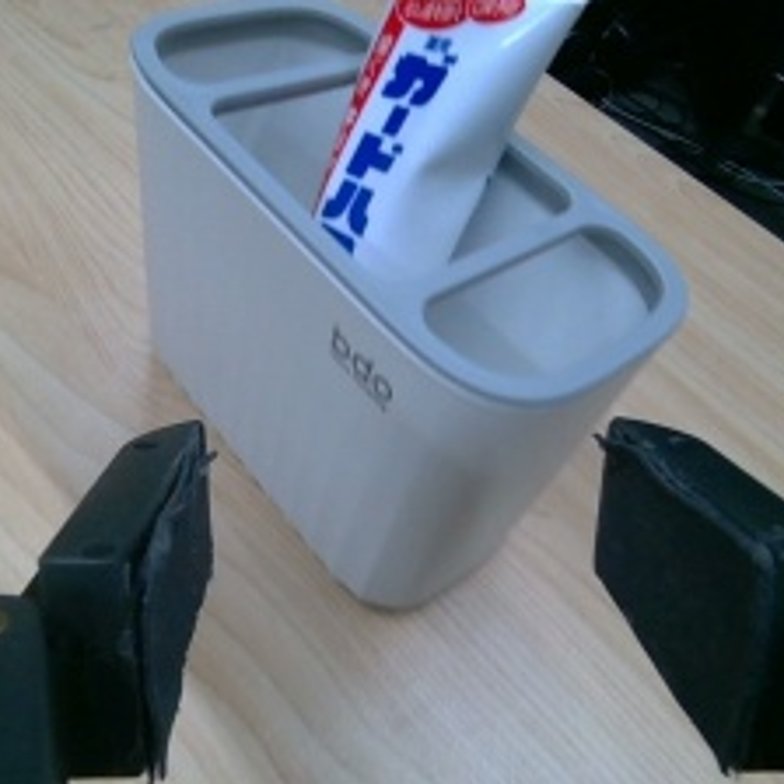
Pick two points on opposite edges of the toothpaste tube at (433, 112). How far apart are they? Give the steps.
Real size: about 3.8 cm
Endpoints: (363, 75), (501, 149)
Size in the image = sqrt((501 - 363)^2 + (149 - 75)^2) = 157 px
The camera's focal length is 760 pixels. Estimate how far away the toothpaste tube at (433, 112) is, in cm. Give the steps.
Depth = focal length * real size / size in the image = 760 * 3.8 / 157 = 18.4 cm
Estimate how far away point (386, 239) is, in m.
0.181
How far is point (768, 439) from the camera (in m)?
0.314
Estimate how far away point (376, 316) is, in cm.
15.6
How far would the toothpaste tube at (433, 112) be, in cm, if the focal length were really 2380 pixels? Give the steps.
Depth = focal length * real size / size in the image = 2380 * 3.8 / 157 = 57.6 cm
